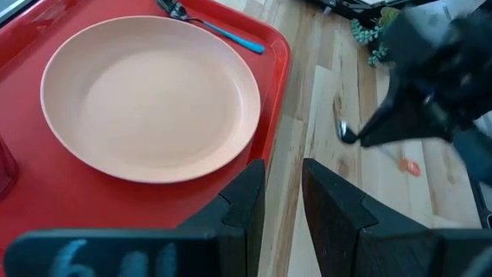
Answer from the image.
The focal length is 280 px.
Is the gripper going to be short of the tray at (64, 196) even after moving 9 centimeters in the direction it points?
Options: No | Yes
Yes
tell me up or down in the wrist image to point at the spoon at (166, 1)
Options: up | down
up
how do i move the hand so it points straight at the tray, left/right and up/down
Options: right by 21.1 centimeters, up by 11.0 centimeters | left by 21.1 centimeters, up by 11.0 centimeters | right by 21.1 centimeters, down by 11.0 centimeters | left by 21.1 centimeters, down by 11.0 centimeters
left by 21.1 centimeters, down by 11.0 centimeters
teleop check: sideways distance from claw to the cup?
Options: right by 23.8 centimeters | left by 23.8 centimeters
left by 23.8 centimeters
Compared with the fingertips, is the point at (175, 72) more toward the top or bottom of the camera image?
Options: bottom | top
top
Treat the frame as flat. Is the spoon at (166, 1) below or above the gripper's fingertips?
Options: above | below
above
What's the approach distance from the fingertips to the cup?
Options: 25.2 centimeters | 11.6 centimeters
11.6 centimeters
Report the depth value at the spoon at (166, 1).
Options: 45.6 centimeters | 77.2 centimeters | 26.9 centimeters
45.6 centimeters
